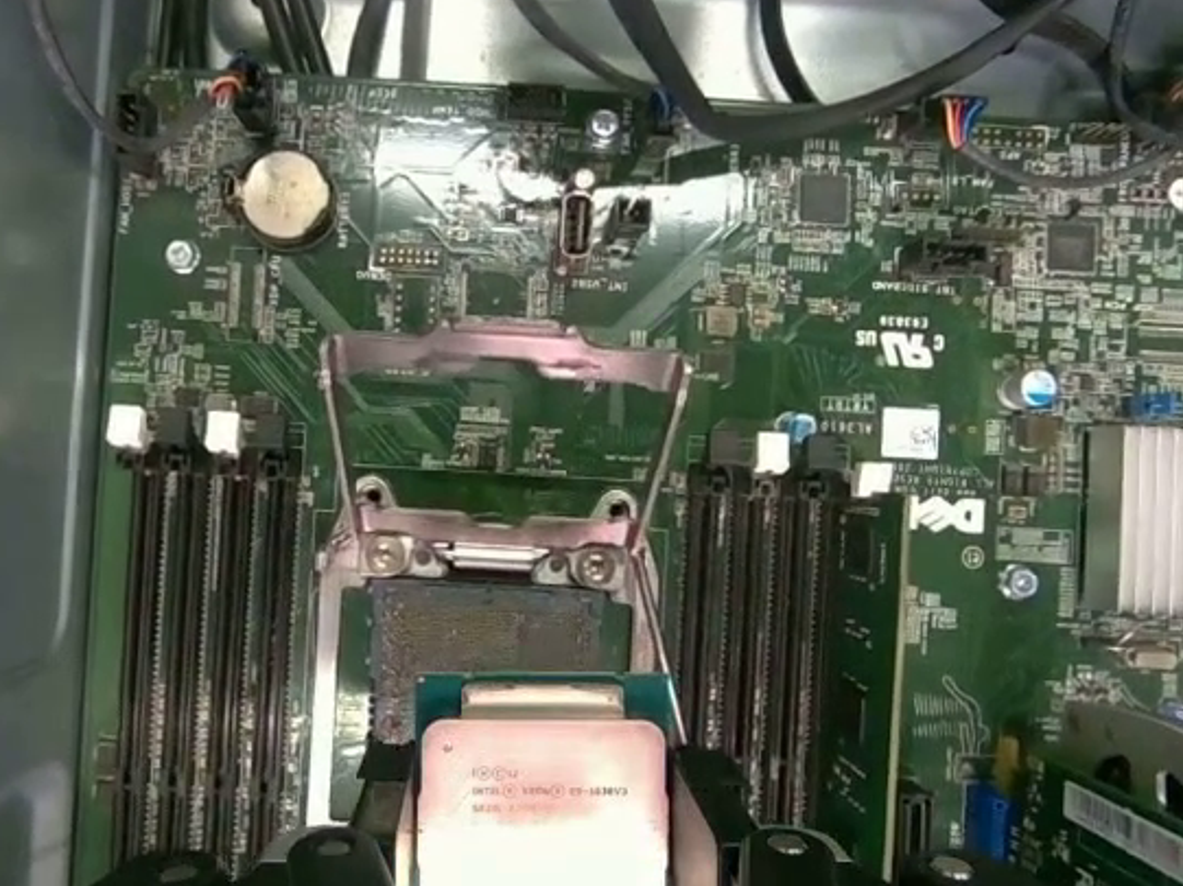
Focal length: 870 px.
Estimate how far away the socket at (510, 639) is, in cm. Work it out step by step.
True span ~ 5.9 cm
Opposite edges: (369, 665), (630, 618)
Span in pixels = sqrt((630 - 369)**2 + (665 - 618)**2) = 265 px
Distance from the camera = focal length * true span / span in pixels = 870 * 5.9 / 265 = 19.4 cm
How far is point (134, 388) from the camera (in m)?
0.199
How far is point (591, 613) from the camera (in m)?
0.194
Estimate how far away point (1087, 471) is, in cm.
19.7
